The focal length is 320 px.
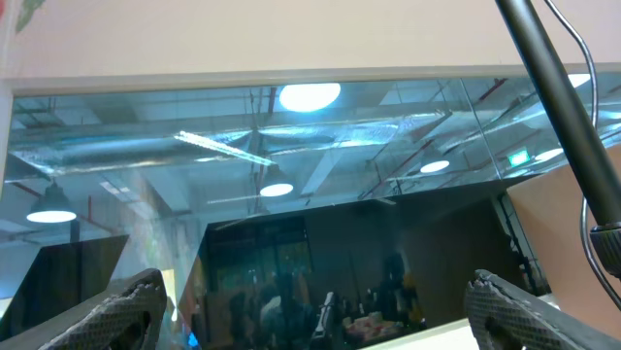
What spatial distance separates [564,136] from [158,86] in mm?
1112

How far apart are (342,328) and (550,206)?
2.517ft

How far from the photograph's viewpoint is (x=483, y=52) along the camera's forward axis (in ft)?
4.470

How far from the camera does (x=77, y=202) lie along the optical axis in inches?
40.13

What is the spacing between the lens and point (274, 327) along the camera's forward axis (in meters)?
0.895

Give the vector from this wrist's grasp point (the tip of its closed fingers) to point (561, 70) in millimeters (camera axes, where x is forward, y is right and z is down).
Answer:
(116, 169, -105)

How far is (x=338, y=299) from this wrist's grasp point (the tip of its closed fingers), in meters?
0.930

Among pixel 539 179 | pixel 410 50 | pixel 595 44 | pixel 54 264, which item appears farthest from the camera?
pixel 595 44

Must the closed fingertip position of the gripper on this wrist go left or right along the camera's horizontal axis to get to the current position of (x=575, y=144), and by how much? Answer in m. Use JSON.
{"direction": "right", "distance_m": 0.171}

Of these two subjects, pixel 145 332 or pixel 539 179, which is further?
pixel 539 179

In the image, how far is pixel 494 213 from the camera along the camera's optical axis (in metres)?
1.175

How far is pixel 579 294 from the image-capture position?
3.129 feet

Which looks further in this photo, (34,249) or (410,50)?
(410,50)

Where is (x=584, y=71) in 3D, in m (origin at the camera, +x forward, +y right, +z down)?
(1.564, 1.362, -0.520)

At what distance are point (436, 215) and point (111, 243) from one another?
1047mm

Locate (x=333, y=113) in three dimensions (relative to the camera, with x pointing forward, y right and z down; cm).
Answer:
(169.8, 10.9, -33.3)

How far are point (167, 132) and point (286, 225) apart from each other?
2.436 feet

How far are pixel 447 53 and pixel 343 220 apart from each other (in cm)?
84.2

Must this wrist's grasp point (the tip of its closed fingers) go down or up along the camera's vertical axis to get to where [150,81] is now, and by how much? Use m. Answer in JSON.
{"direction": "up", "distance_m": 0.342}

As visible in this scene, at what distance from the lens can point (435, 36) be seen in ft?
4.315

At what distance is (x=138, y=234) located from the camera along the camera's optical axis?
36.11 inches

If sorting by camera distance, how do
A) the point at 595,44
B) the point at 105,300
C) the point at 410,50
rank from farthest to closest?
the point at 595,44 → the point at 410,50 → the point at 105,300

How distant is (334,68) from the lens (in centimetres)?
116.8

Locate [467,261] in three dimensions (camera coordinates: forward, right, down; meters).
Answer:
(1.093, 0.538, 0.298)

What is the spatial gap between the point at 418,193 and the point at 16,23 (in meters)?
1.420

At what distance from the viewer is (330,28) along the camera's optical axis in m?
1.203

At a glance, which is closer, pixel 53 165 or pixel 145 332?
pixel 145 332
